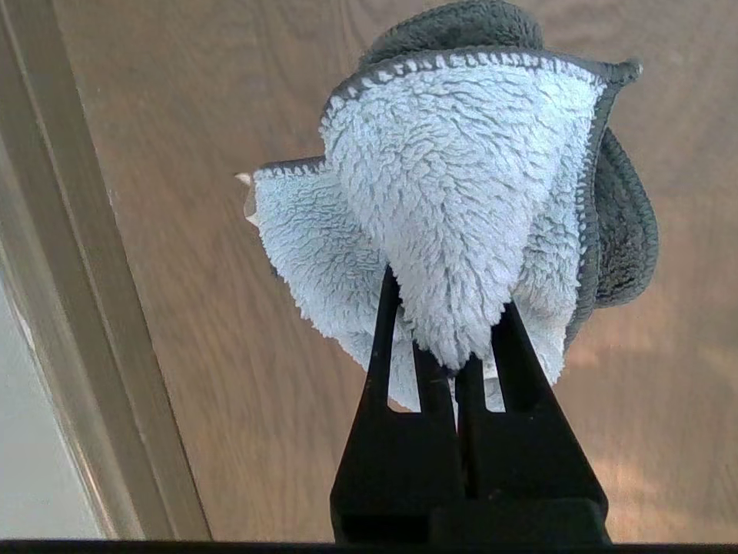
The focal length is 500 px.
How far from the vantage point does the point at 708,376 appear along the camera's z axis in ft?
0.92

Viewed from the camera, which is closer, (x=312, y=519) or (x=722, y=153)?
(x=722, y=153)

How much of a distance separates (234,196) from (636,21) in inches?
8.94

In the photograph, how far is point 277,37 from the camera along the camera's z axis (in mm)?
262

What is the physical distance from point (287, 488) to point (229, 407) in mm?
80

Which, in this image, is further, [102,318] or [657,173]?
[102,318]

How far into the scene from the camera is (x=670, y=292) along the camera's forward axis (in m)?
0.27

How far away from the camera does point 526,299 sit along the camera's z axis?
0.12 m

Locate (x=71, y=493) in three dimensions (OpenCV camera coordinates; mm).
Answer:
(-178, 130, 307)

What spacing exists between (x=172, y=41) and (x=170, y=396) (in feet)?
0.77

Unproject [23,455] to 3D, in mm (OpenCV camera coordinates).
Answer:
(-186, 96, 278)

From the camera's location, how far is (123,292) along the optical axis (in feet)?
1.09

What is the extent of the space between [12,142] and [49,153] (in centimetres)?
1.9

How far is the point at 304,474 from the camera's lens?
1.213 ft

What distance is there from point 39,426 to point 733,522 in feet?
1.42

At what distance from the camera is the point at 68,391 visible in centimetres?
29.9

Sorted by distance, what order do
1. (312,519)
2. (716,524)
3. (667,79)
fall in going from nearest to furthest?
(667,79)
(716,524)
(312,519)

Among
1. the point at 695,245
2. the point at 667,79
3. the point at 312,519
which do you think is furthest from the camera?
the point at 312,519

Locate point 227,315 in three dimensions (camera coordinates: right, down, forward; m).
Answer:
(-0.092, 0.025, 0.331)

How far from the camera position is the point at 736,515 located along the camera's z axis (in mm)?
309

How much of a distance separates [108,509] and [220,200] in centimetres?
21.1

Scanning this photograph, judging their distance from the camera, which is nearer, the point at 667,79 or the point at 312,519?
the point at 667,79

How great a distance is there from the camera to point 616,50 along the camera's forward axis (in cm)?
23.1
